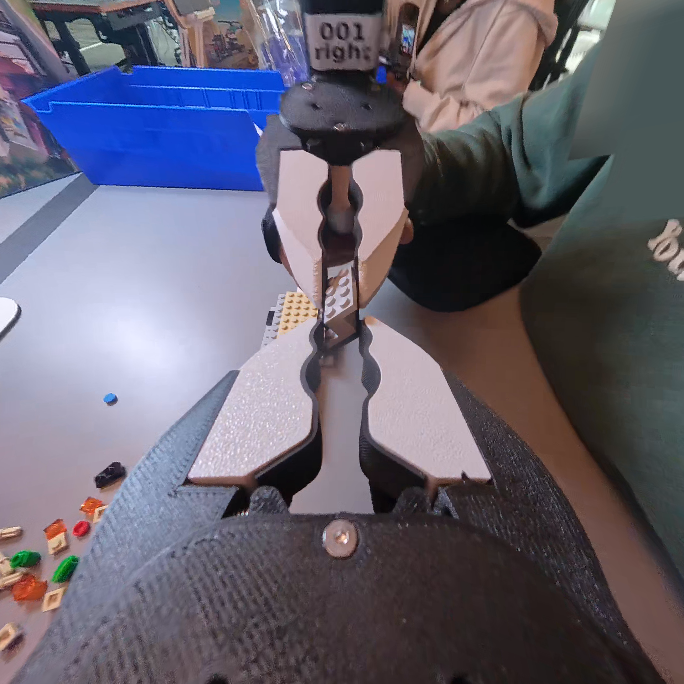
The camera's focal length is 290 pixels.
Q: What's the camera depth reading for the spot at column 65, row 478?
a: 61 millimeters
b: 131 millimeters
c: 89 millimeters
d: 193 millimeters
A: d
Q: How far away from the viewer does the spot at column 300, row 304 sit?
a: 270 millimeters
b: 59 millimeters
c: 126 millimeters
d: 575 millimeters
A: a
Q: Would you say the spot at column 177, row 270 or the spot at column 544, row 320 is farther from the camera?
a: the spot at column 177, row 270
b: the spot at column 544, row 320
A: a
